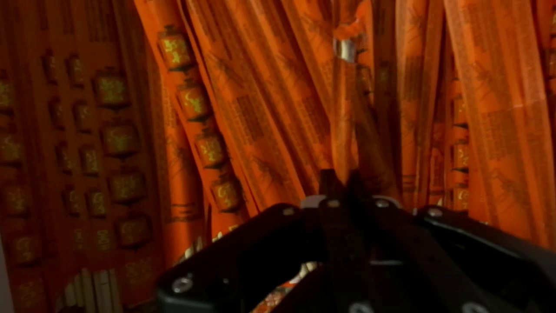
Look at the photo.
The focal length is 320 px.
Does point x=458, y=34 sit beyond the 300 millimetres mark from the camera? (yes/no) No.
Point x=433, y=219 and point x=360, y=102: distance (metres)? Close to 0.086 metres.
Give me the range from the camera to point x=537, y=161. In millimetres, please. Roughly 167 millimetres.
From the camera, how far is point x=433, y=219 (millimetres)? Somewhere near 116 millimetres.
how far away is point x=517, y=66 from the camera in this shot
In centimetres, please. Somewhere near 16.7 centimetres.
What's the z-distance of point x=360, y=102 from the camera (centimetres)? Close to 18.3 centimetres.
